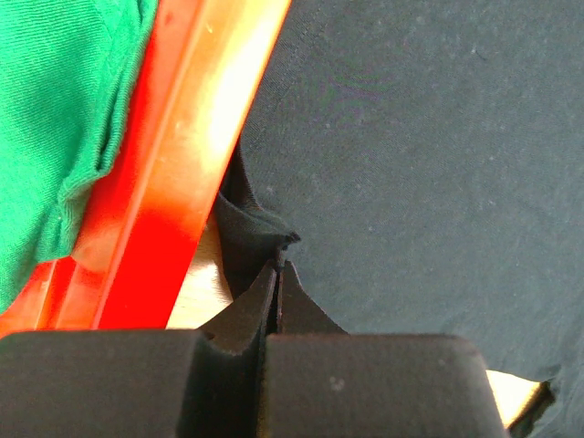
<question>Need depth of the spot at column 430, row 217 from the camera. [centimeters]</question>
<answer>20.8 cm, roughly.</answer>
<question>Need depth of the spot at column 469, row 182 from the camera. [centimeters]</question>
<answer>21.1 cm, roughly.</answer>
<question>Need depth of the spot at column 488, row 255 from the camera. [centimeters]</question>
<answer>24.1 cm, roughly.</answer>
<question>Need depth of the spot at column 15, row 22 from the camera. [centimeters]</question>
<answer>9.2 cm, roughly.</answer>
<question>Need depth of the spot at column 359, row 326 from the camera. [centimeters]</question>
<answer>21.5 cm, roughly.</answer>
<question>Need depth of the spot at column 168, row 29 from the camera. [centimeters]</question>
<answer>9.2 cm, roughly.</answer>
